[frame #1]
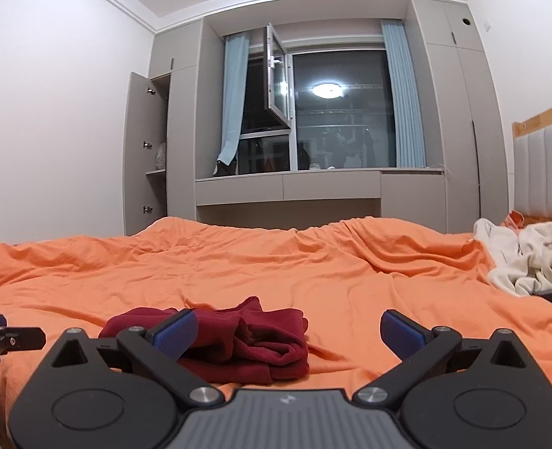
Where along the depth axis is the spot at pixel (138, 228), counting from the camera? ~2.26 m
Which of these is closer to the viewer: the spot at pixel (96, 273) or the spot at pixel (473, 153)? The spot at pixel (96, 273)
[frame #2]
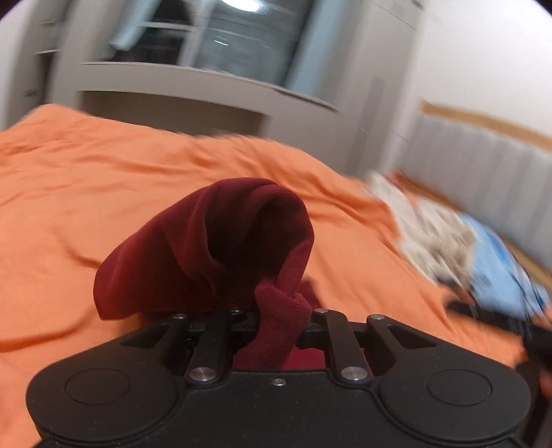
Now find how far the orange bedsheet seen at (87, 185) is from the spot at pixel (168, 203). ~0.25 m
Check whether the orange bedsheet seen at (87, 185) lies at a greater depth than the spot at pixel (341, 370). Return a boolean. True
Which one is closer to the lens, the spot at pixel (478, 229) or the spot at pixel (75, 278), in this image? The spot at pixel (75, 278)
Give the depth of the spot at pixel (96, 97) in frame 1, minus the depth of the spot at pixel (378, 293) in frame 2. 1.30 m
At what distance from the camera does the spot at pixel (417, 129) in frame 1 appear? ~2.16 m
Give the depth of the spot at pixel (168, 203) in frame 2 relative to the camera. ~0.56 m
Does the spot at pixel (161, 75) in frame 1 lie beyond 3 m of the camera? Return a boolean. False
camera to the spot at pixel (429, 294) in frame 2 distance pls ~0.46 m
